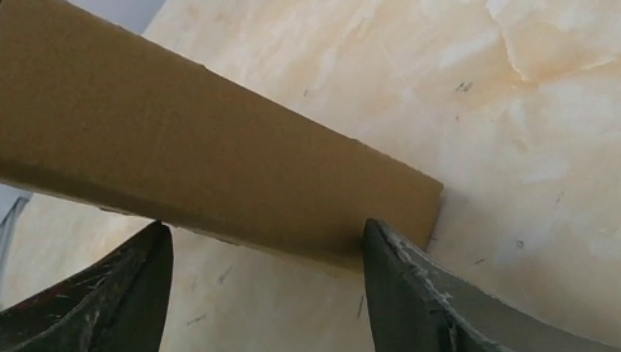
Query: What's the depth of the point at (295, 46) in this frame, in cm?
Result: 31.4 centimeters, roughly.
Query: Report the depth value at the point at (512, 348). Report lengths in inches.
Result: Roughly 2.8 inches.
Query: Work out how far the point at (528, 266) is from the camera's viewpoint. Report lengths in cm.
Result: Estimated at 14.4 centimeters.
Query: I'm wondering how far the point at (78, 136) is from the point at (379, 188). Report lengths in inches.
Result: Around 3.3 inches.
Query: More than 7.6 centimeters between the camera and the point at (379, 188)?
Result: yes
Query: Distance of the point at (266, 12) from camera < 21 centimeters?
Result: no
